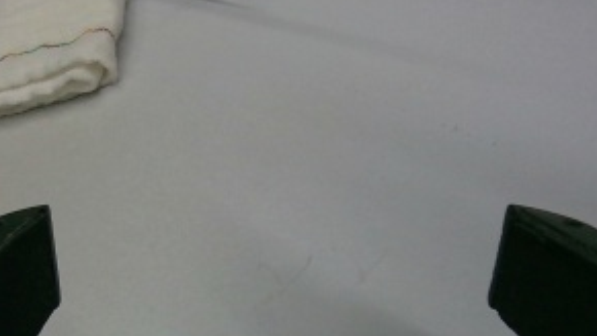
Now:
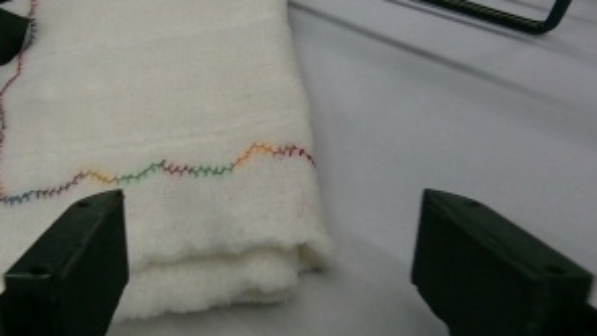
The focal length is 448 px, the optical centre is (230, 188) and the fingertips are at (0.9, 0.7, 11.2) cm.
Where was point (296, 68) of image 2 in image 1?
[119, 2]
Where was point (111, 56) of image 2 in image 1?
[29, 7]
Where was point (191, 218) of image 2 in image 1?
[52, 60]
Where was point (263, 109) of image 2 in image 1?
[94, 17]
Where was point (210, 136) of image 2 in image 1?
[68, 31]
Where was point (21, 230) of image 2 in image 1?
out of view
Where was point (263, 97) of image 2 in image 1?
[96, 13]
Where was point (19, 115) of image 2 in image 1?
out of view
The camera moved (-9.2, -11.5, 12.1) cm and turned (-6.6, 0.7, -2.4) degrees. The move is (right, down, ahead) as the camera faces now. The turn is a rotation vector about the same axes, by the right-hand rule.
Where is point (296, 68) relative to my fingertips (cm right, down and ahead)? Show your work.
Same point in image 1: (119, 2)
Lens distortion: small
Without the rotation = (119, 2) rotated by (6.6, -0.7, 2.4) degrees = (116, -68)
Parallax in x = 116 - 296 = -180 px
Pixels from centre = 116 - 230 = -114 px
Depth = (focal length * move right - pixels from centre * move ahead) / parallax = (448 * (-9.2) - (-114) * 12.1) / (-180) = (-4121.6 - (-1379.4)) / (-180) = -2742.2 / (-180) = 15.2 cm
Right of the camera = (x - centre x) * depth / focal length = (296 - 230) * 15.2 / 448 = 2.2 cm
Down from the camera = (y - centre y) * depth / focal length = (68 - 188) * 15.2 / 448 = -4.1 cm
From the fingertips = (right, down, depth) - fingertips = (2.2, -4.1, 15.2) - (0.9, 0.7, 11.2) = (1.3, -4.8, 4.0) cm
Between the fingers? no
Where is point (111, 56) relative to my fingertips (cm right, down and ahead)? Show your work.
Same point in image 1: (29, 7)
Lens distortion: small
Without the rotation = (29, 7) rotated by (6.6, -0.7, 2.4) degrees = (20, -67)
Parallax in y = -67 - 56 = -123 px
Pixels from centre = -67 - 188 = -255 px
Depth = (focal length * move down - pixels from centre * move ahead) / parallax = (448 * (-11.5) - (-255) * 12.1) / (-123) = (-5152 - (-3085.5)) / (-123) = -2066.5 / (-123) = 16.8 cm
Right of the camera = (x - centre x) * depth / focal length = (111 - 230) * 16.8 / 448 = -4.5 cm
Down from the camera = (y - centre y) * depth / focal length = (56 - 188) * 16.8 / 448 = -5.0 cm
From the fingertips = (right, down, depth) - fingertips = (-4.5, -5.0, 16.8) - (0.9, 0.7, 11.2) = (-5.4, -5.7, 5.6) cm
Between the fingers? no
